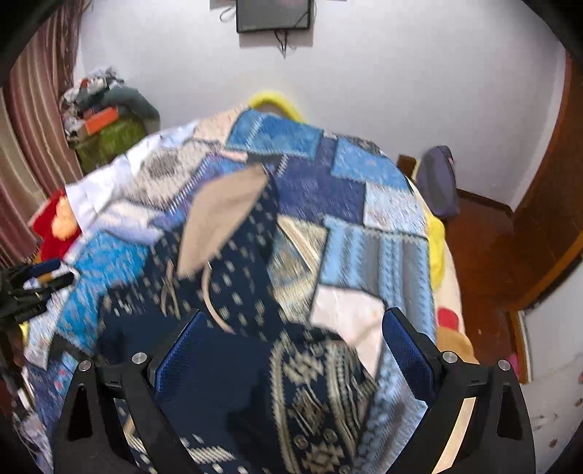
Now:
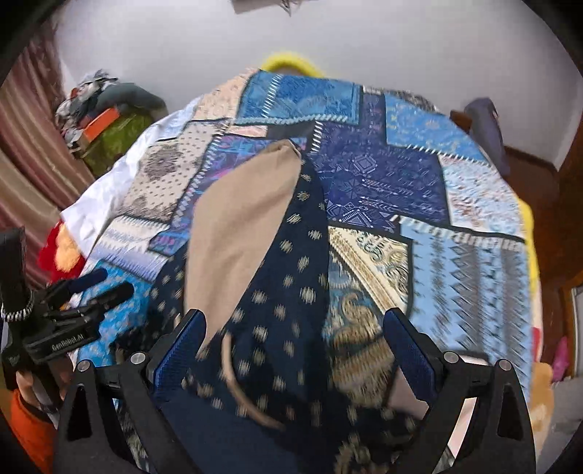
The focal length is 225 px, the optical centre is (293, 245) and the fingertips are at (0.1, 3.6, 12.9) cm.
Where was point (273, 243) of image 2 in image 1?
[240, 222]
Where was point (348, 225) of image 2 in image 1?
[290, 215]
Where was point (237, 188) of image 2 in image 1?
[220, 192]
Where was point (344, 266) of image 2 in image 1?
[284, 235]
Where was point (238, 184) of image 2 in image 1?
[221, 190]
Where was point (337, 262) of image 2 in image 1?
[280, 232]
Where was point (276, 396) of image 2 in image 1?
[234, 309]
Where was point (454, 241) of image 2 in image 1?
[363, 232]
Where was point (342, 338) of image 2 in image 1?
[279, 272]
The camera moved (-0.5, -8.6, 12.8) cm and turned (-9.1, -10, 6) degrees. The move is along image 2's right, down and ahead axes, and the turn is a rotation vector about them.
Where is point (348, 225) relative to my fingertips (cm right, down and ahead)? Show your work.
Match in image 1: (290, 215)
Lens distortion: small
Without the rotation = (290, 215) rotated by (9.1, 10, -6) degrees = (325, 175)
Parallax in y = 175 − 225 = -50 px
Pixels from centre = 175 − 245 = -70 px
Depth = (focal length × move down − pixels from centre × move ahead) ÷ parallax = (225 × (-8.6) − (-70) × 12.8) ÷ (-50) = (-1935 − (-896)) ÷ (-50) = -1039 ÷ (-50) = 20.8 cm
Right of the camera ≈ 5.2 cm
Down from the camera ≈ -2.0 cm
From the fingertips = (right, down, depth) − fingertips = (5.2, -2.0, 20.8) − (0.1, 3.6, 12.9) = (5.1, -5.6, 7.9) cm
Between the fingers? no
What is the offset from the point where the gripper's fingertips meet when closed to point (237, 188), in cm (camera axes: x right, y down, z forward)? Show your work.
Match in image 1: (220, 192)
Lens distortion: too large to triangulate
Depth by eye ≈ 22.7 cm
Right of the camera ≈ -5.9 cm
Down from the camera ≈ -6.1 cm
From the fingertips = (right, down, depth) − fingertips = (-5.9, -6.1, 22.7) − (0.1, 3.6, 12.9) = (-6.0, -9.7, 9.8) cm
Between the fingers? no
